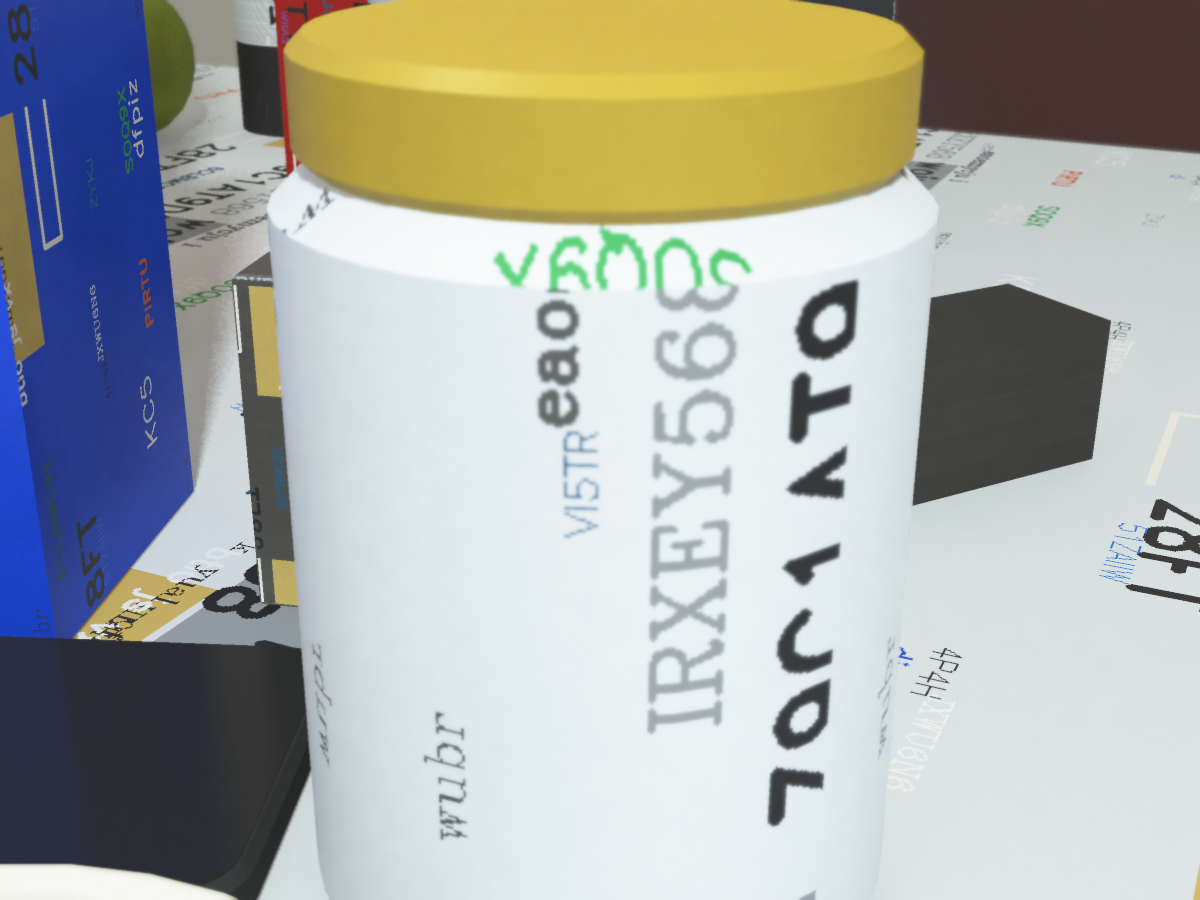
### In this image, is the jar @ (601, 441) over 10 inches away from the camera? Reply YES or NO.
NO.

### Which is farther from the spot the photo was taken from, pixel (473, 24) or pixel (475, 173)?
Pixel (473, 24).

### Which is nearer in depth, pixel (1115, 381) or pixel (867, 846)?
Pixel (867, 846).

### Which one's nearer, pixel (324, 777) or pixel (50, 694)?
Pixel (324, 777).

